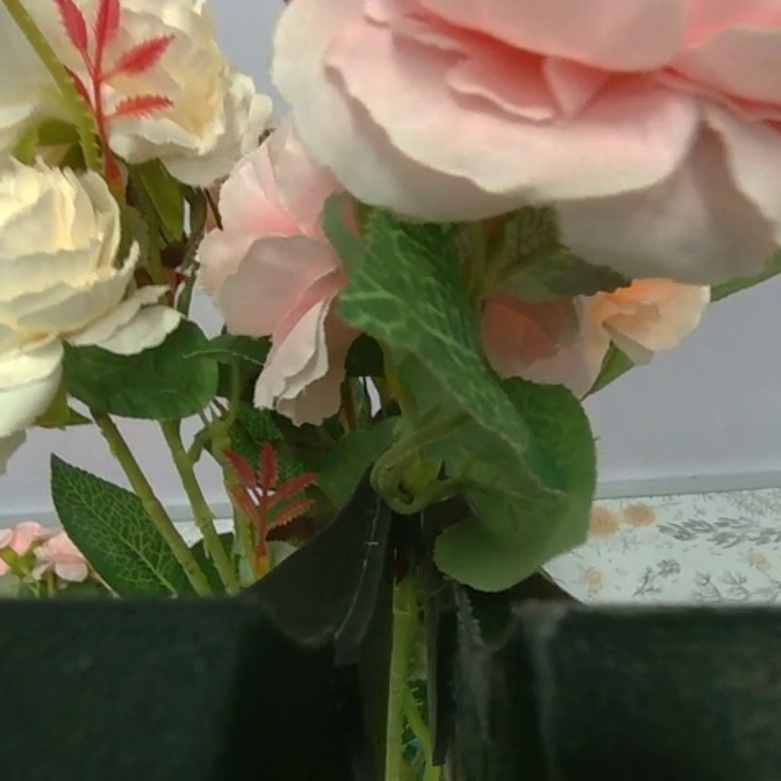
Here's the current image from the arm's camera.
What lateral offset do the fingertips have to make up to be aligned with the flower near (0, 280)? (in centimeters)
left by 7.1
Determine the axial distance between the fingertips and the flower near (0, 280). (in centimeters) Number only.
1.1
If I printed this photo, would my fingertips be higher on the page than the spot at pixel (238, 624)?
yes
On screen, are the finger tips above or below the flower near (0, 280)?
below
